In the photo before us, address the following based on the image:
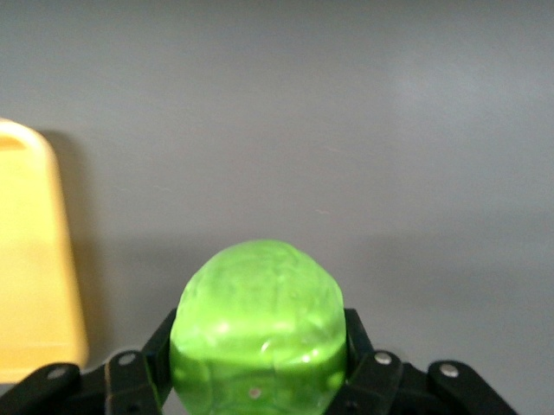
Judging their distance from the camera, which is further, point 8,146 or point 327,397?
point 8,146

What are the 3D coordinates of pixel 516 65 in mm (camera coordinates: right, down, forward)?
(228, -138, 319)

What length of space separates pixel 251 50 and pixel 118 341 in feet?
1.110

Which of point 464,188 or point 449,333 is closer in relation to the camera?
point 464,188

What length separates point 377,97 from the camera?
0.326m

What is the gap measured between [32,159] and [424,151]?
0.398 metres

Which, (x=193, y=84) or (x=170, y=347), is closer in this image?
(x=170, y=347)

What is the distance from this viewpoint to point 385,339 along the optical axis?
361 millimetres

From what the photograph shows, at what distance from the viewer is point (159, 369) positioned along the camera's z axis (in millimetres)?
126

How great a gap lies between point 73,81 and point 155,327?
10.52 inches

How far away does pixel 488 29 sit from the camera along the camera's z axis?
31.4 centimetres

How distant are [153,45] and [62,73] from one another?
0.314ft

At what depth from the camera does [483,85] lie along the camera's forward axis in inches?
12.68

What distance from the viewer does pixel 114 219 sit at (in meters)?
0.348

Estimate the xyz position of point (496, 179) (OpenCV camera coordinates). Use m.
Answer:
(0.219, -0.030, 0.335)

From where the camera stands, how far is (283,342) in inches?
4.42

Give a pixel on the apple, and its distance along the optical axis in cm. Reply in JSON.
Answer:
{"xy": [258, 333], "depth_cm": 11.3}

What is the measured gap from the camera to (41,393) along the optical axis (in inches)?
3.78
